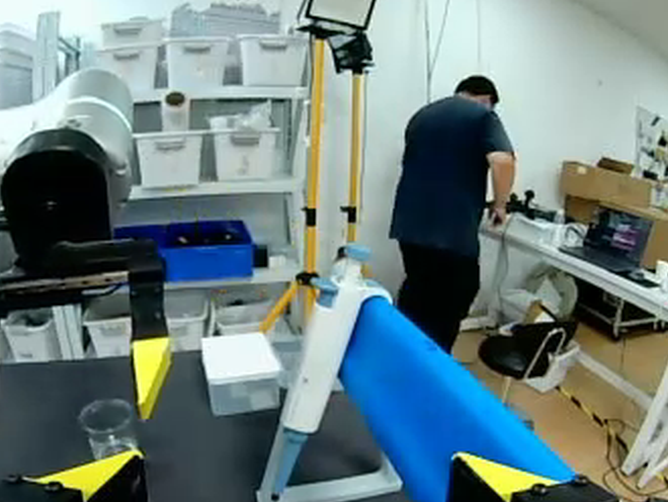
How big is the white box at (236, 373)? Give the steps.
Actual size ≈ 10.5 cm
Edge pixels: (207, 378), (281, 367)
Size in the image = √((281 - 207)² + (378 - 367)²) = 75 px
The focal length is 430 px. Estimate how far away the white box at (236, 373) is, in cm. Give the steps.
Depth = focal length · actual size / size in the image = 430 · 10.5 / 75 = 60.2 cm
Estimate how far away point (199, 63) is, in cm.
157.1
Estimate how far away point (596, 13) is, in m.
2.274
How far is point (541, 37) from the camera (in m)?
2.296
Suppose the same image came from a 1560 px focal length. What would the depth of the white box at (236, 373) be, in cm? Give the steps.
Depth = focal length · actual size / size in the image = 1560 · 10.5 / 75 = 218.4 cm
